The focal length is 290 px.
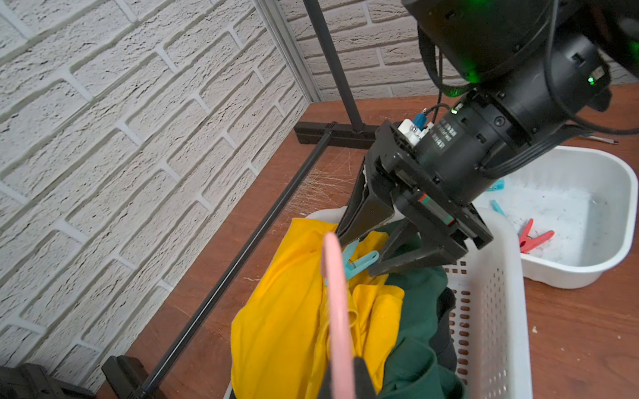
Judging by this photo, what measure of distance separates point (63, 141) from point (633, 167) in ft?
2.733

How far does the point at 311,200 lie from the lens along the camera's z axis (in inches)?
23.58

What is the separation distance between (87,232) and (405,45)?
0.699m

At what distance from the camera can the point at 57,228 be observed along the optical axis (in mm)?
506

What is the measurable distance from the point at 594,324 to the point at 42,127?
76.5 centimetres

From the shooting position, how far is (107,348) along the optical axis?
569mm

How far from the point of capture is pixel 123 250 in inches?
22.63

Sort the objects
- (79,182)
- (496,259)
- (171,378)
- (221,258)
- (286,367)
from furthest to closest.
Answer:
(221,258) → (79,182) → (171,378) → (496,259) → (286,367)

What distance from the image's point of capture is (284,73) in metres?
0.799

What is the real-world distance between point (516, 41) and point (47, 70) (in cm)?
61.2

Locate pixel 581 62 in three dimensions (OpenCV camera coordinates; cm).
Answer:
(14.3, -7.0, 14.5)

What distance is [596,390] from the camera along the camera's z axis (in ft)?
0.819

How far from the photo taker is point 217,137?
26.87 inches

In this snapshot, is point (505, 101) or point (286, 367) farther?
point (286, 367)

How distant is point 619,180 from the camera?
304 millimetres

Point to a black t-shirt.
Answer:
(444, 307)

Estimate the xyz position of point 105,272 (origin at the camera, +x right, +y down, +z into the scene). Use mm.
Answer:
(-378, 122, 558)

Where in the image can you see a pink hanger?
[336,294]

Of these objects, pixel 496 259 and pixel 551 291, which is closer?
pixel 496 259

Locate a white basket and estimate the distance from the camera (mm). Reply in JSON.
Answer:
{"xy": [496, 317], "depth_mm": 267}
